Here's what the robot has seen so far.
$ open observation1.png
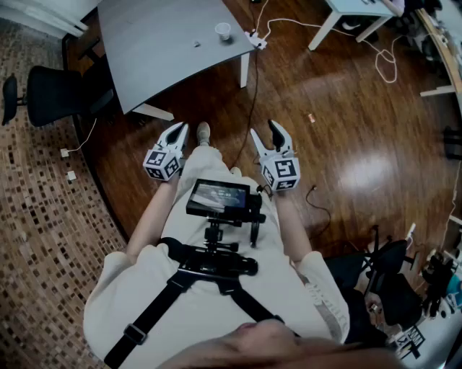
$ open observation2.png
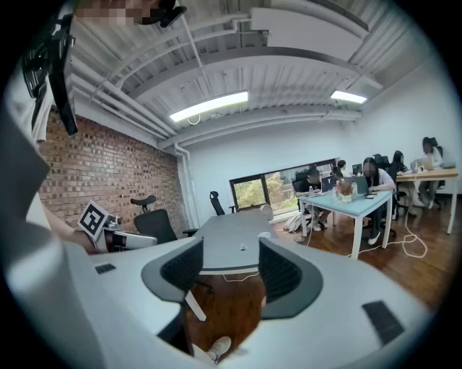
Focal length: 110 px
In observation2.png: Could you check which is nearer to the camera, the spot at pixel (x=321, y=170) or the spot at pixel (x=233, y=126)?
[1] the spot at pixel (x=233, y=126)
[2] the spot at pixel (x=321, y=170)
1

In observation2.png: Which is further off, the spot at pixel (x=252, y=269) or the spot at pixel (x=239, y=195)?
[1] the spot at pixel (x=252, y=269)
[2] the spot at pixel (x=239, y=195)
2

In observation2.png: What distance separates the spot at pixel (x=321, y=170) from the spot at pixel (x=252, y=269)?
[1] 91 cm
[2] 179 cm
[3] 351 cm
3

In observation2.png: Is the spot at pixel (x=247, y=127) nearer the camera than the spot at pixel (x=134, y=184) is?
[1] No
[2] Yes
1

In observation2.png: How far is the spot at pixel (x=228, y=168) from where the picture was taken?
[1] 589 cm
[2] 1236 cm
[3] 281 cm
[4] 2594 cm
3

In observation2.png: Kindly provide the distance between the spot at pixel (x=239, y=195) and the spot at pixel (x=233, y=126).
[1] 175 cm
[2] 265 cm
1

